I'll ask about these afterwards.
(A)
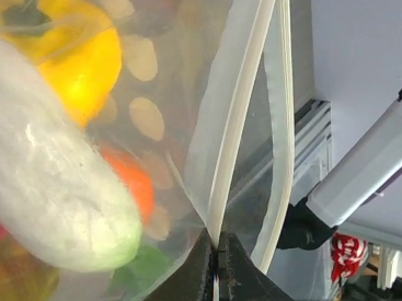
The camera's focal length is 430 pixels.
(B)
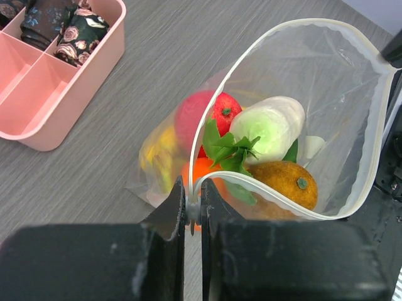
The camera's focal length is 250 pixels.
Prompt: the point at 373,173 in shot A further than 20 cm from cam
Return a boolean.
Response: True

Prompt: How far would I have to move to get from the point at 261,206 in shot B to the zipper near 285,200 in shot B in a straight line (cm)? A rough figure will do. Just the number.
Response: 2

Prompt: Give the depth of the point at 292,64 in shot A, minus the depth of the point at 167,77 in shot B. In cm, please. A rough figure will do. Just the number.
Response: 29

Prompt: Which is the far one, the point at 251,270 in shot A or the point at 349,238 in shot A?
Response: point at 349,238 in shot A

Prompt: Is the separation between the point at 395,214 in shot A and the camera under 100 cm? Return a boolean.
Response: True

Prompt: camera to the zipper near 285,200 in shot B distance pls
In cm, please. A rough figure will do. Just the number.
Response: 15

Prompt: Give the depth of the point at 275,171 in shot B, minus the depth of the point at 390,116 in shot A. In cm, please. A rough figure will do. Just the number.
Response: -28

